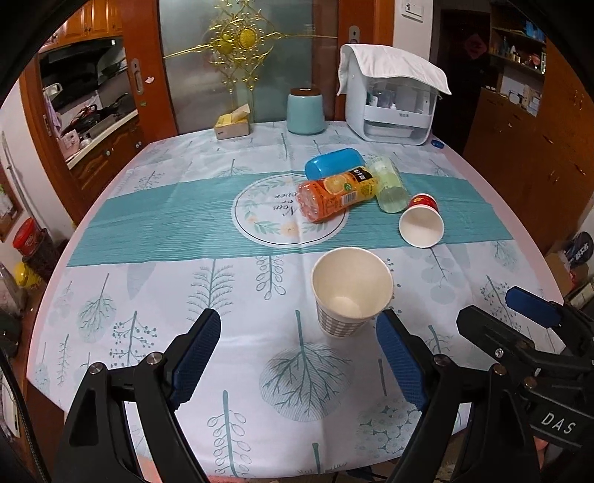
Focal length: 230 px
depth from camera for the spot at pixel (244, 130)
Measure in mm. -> 601 mm
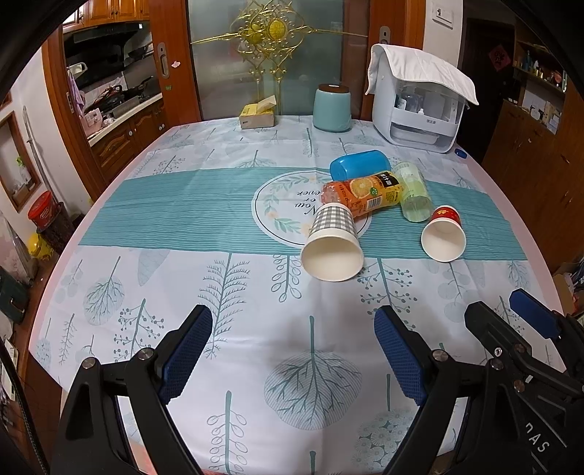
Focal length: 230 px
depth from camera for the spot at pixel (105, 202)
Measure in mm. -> 402 mm
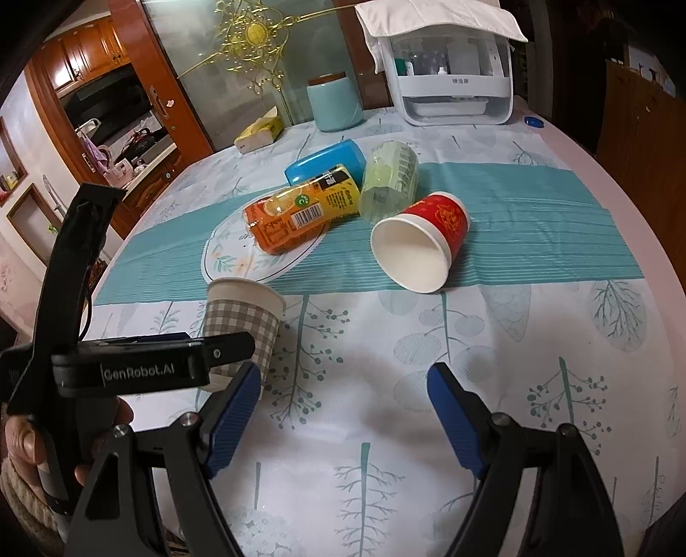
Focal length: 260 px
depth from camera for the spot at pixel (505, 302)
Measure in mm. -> 193 mm
